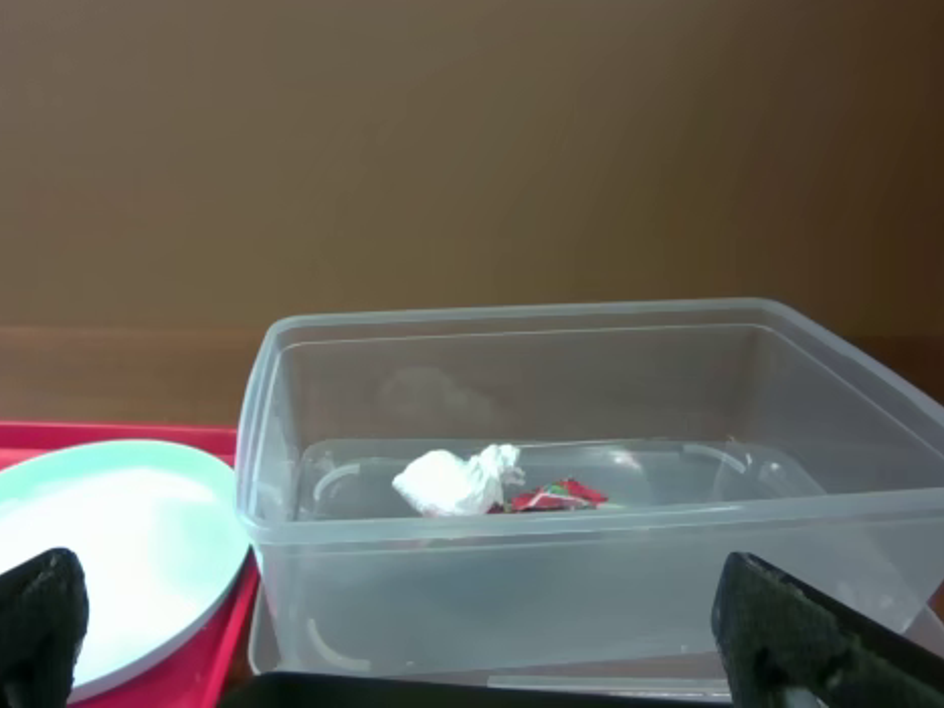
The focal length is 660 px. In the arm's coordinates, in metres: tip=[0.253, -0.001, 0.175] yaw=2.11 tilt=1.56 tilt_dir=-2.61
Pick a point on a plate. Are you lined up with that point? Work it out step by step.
Plate: pixel (126, 502)
Spot straight below the gripper: below the image
Offset right in the image ≈ -0.164 m
Offset up in the image ≈ 0.239 m
Image right, in the arm's axes = (cos(yaw), sin(yaw)) = (cos(2.11), sin(2.11)) = (-0.513, 0.858)
Image up, in the arm's axes = (-sin(yaw), cos(yaw)) = (-0.858, -0.513)
Move = offset right × image right + offset up × image up = -0.164 × (-0.513, 0.858) + 0.239 × (-0.858, -0.513) = (-0.121, -0.263) m
Goal = tip + move = (0.253, -0.001) + (-0.121, -0.263) = (0.132, -0.264) m
Distance to move = √((-0.121)² + (-0.263)²) = 0.289 m
Lined up (within 0.02 m)? 0.289 ≥ 0.02, so no
